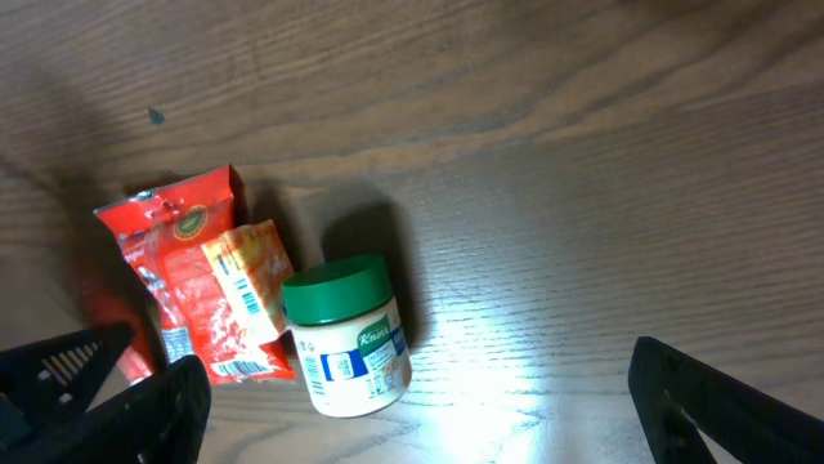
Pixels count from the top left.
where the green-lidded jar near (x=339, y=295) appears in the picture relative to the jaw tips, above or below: above
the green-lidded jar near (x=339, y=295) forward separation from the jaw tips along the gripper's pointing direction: 0.124 metres
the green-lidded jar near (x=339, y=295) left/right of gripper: left
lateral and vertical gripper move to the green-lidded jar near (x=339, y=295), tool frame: 0.039 metres left, 0.058 metres down
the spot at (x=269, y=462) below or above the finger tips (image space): below
